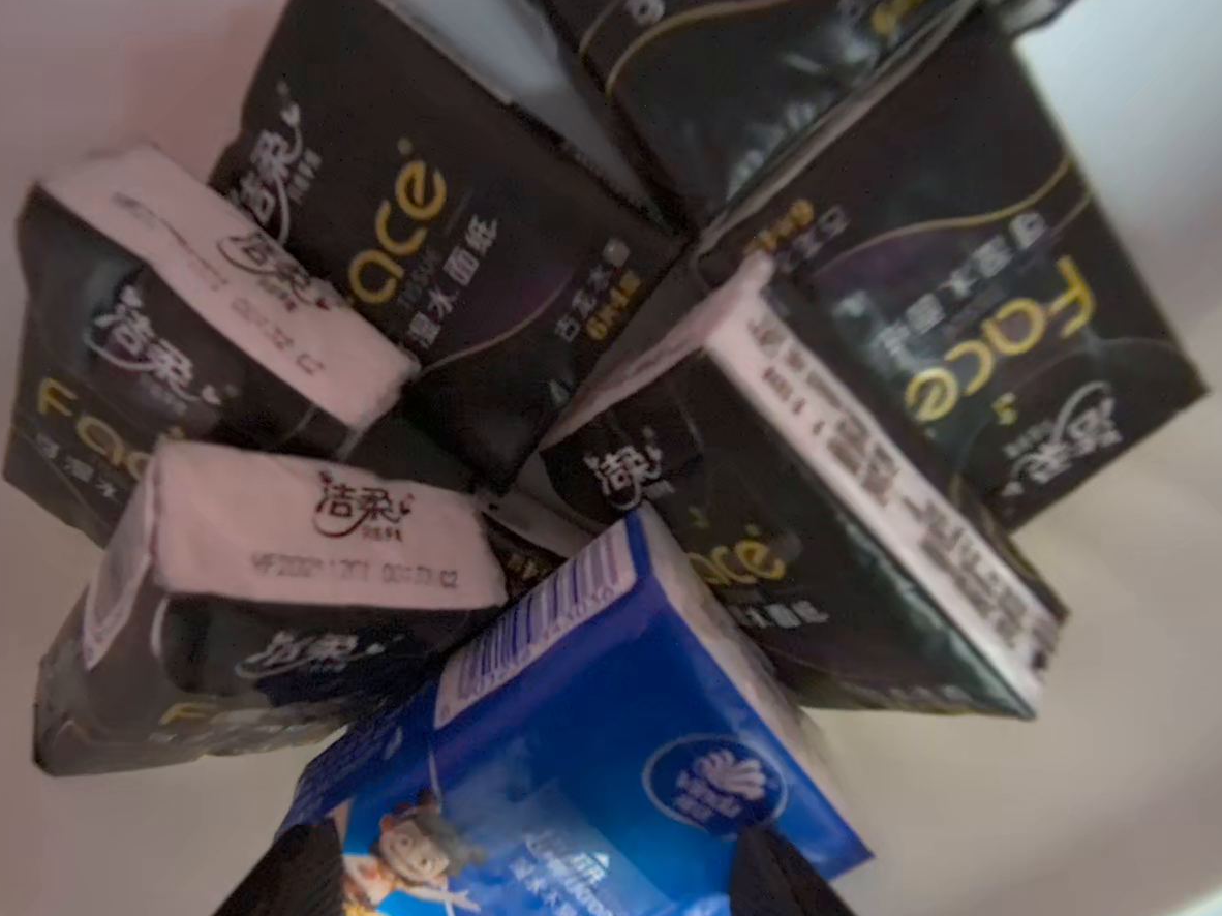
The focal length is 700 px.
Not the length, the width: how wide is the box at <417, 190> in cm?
approx. 3.4 centimetres

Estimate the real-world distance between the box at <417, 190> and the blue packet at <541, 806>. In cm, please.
approx. 7.9 centimetres

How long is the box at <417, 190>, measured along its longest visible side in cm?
approx. 5.9 centimetres

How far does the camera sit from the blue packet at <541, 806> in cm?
approx. 9.1 centimetres

